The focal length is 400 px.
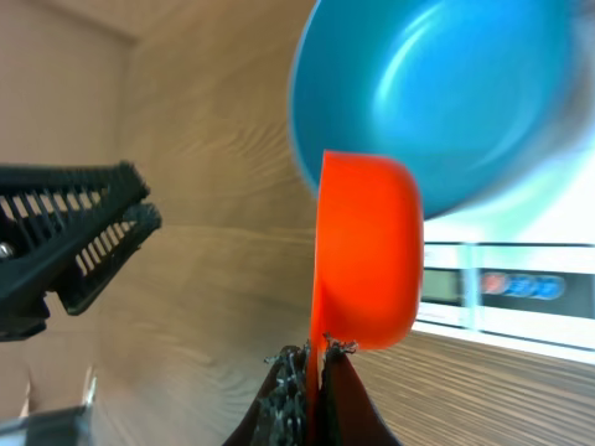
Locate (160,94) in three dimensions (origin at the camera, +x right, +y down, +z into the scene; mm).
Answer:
(-231, -218, 695)

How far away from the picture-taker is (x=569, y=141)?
0.199m

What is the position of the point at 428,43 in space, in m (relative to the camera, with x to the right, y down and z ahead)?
(0.083, -0.114, 0.250)

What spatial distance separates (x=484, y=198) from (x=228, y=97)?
38.0cm

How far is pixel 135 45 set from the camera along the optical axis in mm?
813

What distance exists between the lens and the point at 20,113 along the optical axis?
738mm

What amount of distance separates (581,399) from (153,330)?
1.860ft

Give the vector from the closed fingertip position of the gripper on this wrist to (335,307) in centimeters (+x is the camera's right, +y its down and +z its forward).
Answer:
(0.3, -1.4, 0.2)

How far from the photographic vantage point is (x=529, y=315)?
0.711 feet

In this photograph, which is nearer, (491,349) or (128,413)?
(491,349)

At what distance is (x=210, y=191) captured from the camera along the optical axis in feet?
1.753

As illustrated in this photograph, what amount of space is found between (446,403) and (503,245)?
4.65 inches

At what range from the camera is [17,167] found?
0.596 ft

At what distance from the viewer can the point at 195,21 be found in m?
0.619

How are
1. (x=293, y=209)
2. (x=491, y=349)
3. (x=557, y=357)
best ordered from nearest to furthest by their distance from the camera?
(x=557, y=357), (x=491, y=349), (x=293, y=209)

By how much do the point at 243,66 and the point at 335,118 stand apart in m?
0.278

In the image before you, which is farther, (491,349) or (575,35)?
(491,349)

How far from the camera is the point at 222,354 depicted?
1.567 ft

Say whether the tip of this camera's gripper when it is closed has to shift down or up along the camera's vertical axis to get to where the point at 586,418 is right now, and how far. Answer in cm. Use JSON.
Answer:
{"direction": "down", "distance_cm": 7.1}

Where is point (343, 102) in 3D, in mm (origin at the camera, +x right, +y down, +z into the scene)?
(32, -82, 272)

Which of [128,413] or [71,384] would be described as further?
[71,384]

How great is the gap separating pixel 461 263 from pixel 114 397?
0.696 metres

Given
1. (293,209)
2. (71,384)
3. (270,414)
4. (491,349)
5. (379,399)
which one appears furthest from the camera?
(71,384)

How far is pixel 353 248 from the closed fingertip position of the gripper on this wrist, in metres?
0.029

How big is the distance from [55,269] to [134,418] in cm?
57.7

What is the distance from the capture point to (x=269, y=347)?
0.413 meters

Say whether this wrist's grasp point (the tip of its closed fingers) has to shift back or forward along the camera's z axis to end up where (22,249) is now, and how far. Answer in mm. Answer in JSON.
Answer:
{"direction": "forward", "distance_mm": 86}
